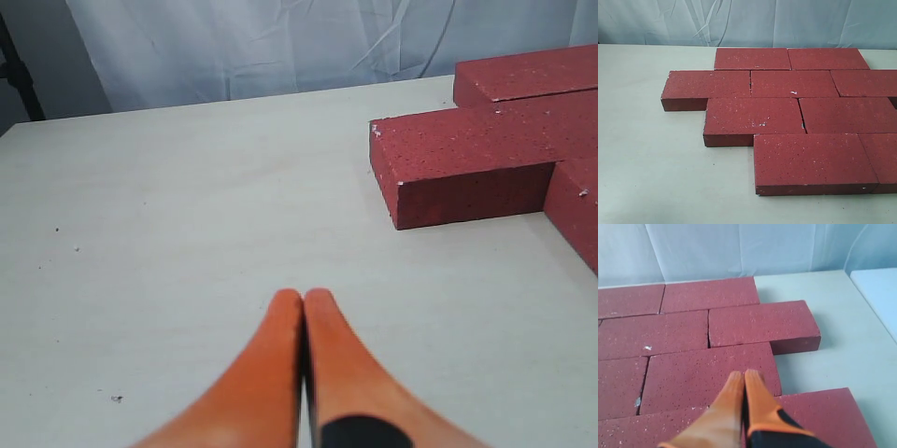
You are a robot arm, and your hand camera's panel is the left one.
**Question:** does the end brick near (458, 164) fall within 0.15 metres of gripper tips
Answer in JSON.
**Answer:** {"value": false}

